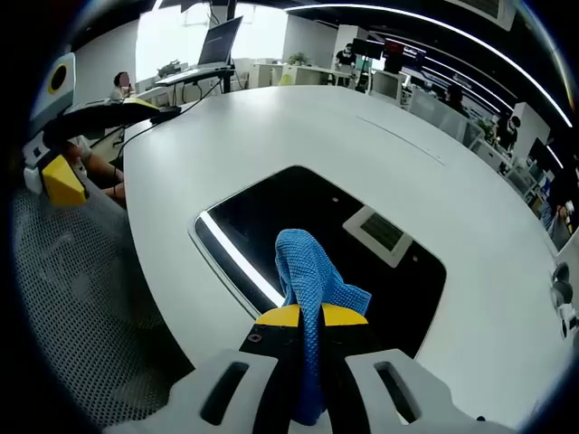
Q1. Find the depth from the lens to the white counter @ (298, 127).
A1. ~359 millimeters

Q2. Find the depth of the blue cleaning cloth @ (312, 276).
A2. ~115 millimeters

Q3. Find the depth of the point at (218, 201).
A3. ~194 millimeters

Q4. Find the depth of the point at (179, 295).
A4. ~122 millimeters

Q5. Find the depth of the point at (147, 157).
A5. ~247 millimeters

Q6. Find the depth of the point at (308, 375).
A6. ~72 millimeters

